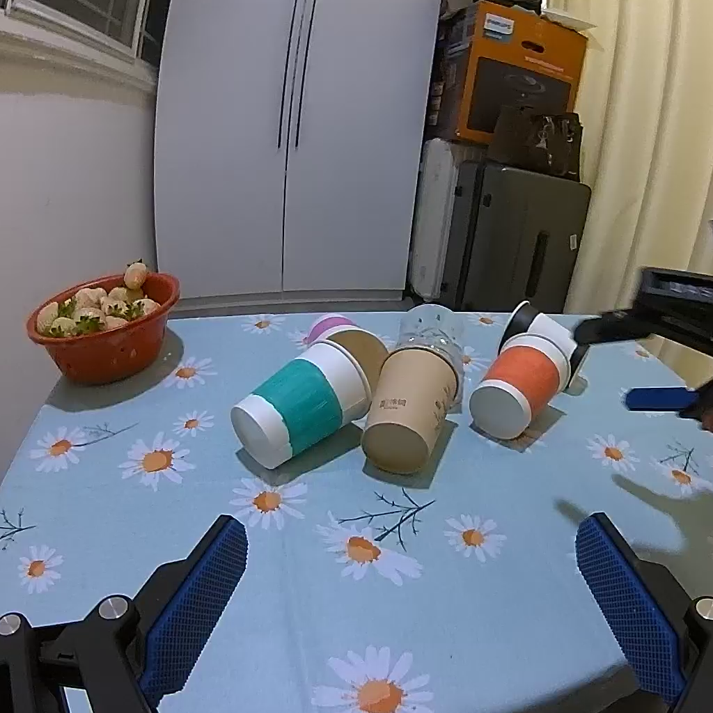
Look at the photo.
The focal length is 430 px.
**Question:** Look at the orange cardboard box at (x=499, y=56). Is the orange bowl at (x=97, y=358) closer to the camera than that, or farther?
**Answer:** closer

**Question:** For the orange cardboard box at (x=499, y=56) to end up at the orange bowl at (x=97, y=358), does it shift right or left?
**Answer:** left

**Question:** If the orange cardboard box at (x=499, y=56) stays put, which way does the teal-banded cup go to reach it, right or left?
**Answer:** right

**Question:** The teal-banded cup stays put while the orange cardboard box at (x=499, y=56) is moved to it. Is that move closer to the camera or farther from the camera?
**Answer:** closer

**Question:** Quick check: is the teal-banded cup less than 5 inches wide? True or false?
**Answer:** true

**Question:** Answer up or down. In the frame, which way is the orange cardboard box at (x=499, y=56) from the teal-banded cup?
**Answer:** up

